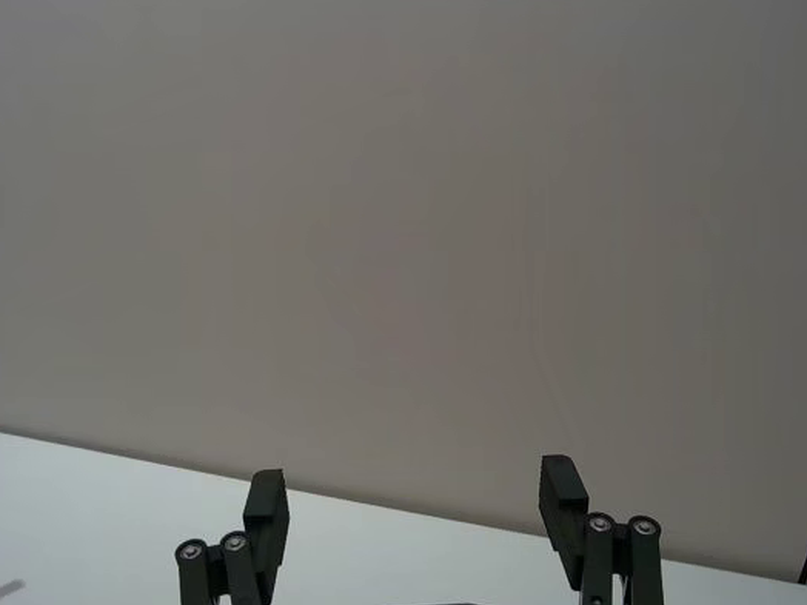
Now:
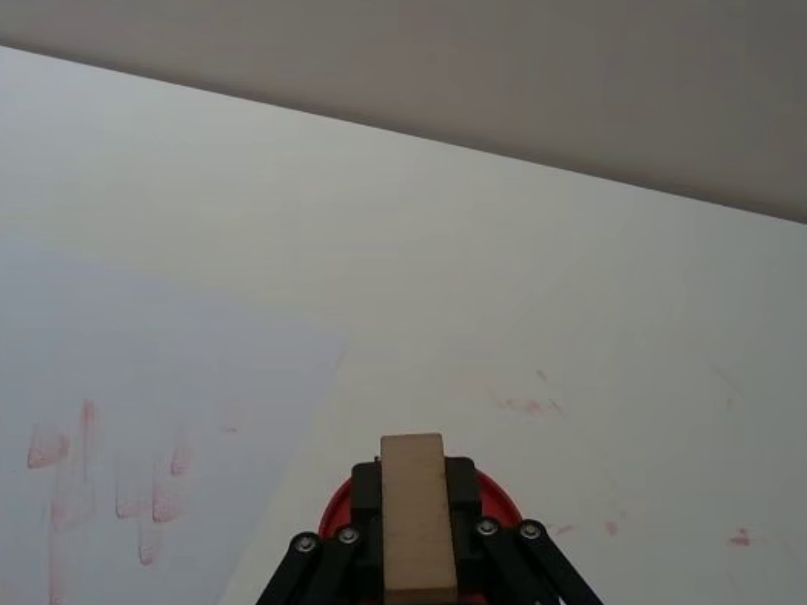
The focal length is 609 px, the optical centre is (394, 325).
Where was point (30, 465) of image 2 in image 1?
out of view
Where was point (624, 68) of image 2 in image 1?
[613, 473]
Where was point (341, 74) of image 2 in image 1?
[391, 475]
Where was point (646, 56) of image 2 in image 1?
[627, 465]
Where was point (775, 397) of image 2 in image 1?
out of view
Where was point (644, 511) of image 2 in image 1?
out of view
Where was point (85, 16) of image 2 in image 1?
[189, 434]
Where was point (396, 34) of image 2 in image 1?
[434, 450]
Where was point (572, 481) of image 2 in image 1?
out of view
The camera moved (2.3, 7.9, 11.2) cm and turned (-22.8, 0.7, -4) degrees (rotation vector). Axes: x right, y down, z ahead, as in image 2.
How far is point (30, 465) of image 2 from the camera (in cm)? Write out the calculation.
Same point in image 1: out of view, so can't triangulate
Depth ≈ 19.8 cm
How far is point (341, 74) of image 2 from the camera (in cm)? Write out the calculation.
Same point in image 1: (391, 475)
Lens distortion: small
With the camera's turn undone = (391, 475) rotated by (22.8, -0.7, 4) degrees = (382, 228)
Parallax in y = 228 − 74 = 154 px
Pixels from centre = 228 − 325 = -97 px
Depth = (focal length × move down − pixels from centre × move ahead) ÷ parallax = (609 × 7.9 − (-97) × 11.2) ÷ 154 = (4811.1 − (-1086.4)) ÷ 154 = 5897.5 ÷ 154 = 38.3 cm
